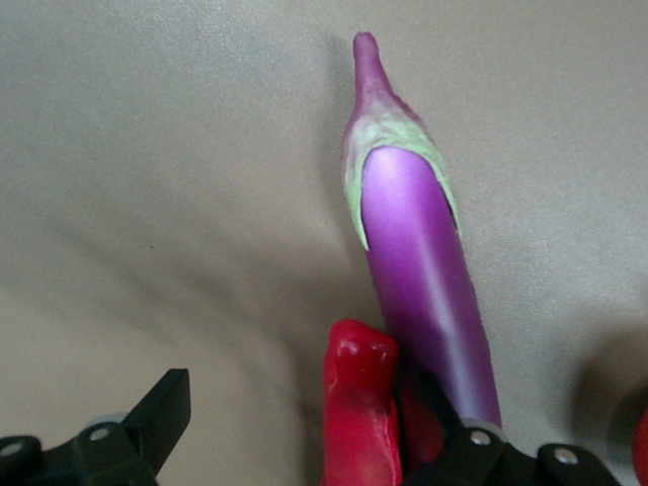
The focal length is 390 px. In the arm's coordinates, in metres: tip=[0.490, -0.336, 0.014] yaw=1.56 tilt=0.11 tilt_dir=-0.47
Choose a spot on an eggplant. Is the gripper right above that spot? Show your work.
Eggplant: pixel (425, 274)
Spot straight below the gripper: (307, 371)
Error right in the image ≈ 0.045 m
Error up in the image ≈ 0.058 m
Image right, in the arm's axes = (cos(yaw), sin(yaw)) = (cos(1.56), sin(1.56)) = (0.011, 1.000)
Image up, in the arm's axes = (-sin(yaw), cos(yaw)) = (-1.000, 0.011)
Move = error right · image right + error up · image up = 0.045 · (0.011, 1.000) + 0.058 · (-1.000, 0.011) = (-0.058, 0.046) m
Goal = tip + move = (0.490, -0.336) + (-0.058, 0.046) = (0.432, -0.290) m
Length of the move = √((-0.058)² + 0.046²) = 0.074 m
Lined up (within 0.02 m)? 0.074 ≥ 0.02, so no
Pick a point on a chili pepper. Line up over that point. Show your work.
Chili pepper: pixel (359, 410)
Spot straight below the gripper: (307, 371)
Error right in the image ≈ 0.023 m
Error up in the image ≈ 0.011 m (as if seen from straight overhead; perspective puts the point's pixel below the landing spot)
Image right, in the arm's axes = (cos(yaw), sin(yaw)) = (cos(1.56), sin(1.56)) = (0.011, 1.000)
Image up, in the arm's axes = (-sin(yaw), cos(yaw)) = (-1.000, 0.011)
Move = error right · image right + error up · image up = 0.023 · (0.011, 1.000) + 0.011 · (-1.000, 0.011) = (-0.011, 0.023) m
Goal = tip + move = (0.490, -0.336) + (-0.011, 0.023) = (0.479, -0.313) m
Length of the move = √((-0.011)² + 0.023²) = 0.025 m
Lined up to begin with (within 0.02 m)? 0.025 ≥ 0.02, so no
